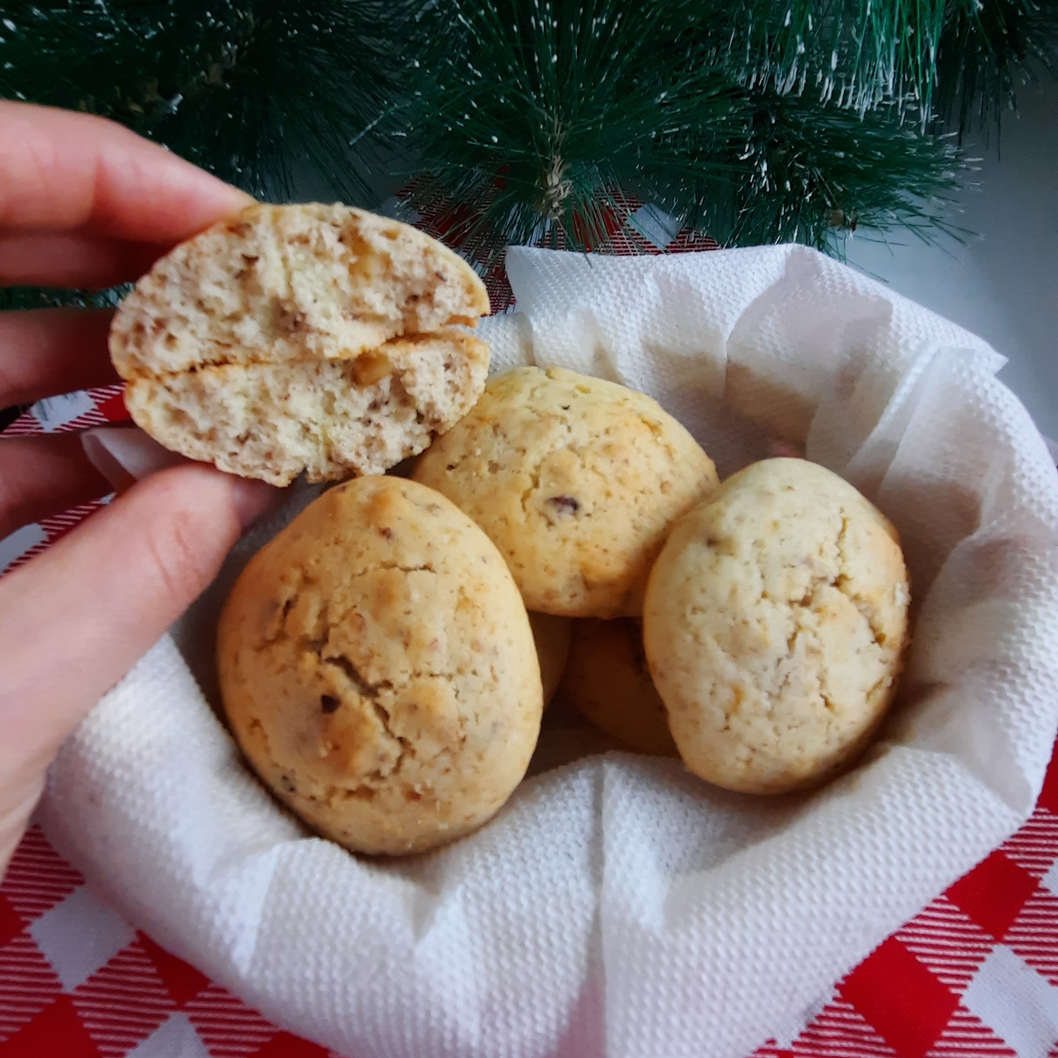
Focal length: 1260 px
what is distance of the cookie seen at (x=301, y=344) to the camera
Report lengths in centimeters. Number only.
18.6
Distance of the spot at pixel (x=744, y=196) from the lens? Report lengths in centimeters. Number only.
26.9
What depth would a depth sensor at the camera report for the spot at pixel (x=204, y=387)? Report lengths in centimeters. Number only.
18.4
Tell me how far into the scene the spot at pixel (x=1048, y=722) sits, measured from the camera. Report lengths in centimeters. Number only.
17.9
